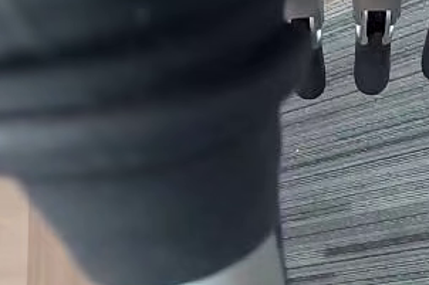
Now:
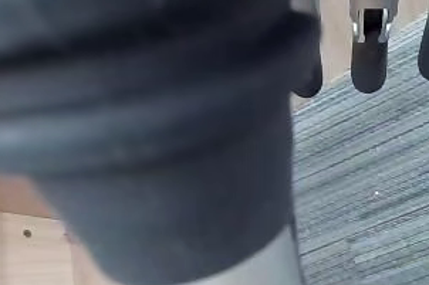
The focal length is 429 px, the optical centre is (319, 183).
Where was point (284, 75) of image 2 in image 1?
on the gripper
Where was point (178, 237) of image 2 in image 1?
on the gripper
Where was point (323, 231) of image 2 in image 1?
hidden
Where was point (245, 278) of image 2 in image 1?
on the gripper
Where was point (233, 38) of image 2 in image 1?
on the gripper
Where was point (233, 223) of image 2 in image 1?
on the gripper
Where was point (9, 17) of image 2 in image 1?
on the gripper
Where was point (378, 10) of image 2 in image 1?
on the gripper
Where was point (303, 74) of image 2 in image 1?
on the gripper
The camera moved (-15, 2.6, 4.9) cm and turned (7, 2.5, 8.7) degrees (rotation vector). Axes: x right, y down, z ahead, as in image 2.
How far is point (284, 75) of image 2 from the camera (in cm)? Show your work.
Match in image 1: it moves with the camera, so can't triangulate
Estimated depth ~ 4.9 cm
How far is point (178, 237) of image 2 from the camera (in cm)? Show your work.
Match in image 1: it moves with the camera, so can't triangulate
Estimated depth ~ 4.8 cm
